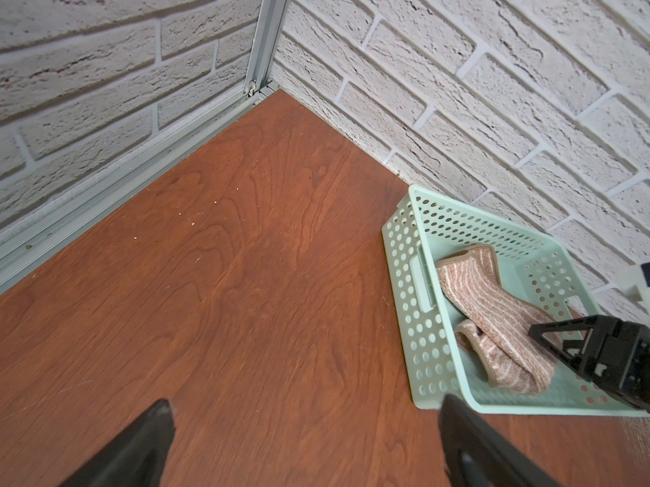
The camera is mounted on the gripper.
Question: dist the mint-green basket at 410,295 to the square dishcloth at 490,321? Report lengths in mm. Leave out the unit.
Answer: 128

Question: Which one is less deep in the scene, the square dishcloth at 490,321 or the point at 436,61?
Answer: square dishcloth at 490,321

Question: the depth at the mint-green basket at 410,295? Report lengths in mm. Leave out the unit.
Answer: 338

